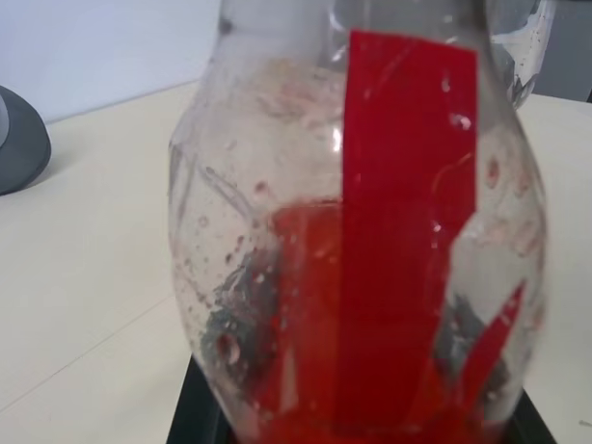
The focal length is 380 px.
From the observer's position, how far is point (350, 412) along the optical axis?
0.199 feet

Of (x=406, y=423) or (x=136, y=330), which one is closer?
(x=406, y=423)

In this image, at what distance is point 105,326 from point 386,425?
244 millimetres

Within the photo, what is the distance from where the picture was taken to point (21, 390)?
0.711 feet

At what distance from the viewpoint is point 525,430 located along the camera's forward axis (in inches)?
2.42

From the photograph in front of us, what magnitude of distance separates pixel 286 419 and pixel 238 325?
0.060 m

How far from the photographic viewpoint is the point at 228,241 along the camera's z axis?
18.9cm

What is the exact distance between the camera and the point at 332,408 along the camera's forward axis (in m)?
0.061

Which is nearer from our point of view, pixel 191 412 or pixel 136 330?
pixel 191 412

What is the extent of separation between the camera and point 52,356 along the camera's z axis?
0.769ft

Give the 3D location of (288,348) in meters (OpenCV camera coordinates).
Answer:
(-0.002, 0.026, 0.077)

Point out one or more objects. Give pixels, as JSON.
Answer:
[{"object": "bottle", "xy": [375, 229]}]

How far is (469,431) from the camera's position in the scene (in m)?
0.064

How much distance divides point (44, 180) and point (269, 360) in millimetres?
429

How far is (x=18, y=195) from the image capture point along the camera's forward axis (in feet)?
1.251

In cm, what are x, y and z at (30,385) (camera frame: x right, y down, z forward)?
(-15.5, 9.6, 21.9)

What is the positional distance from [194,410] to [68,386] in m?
0.208
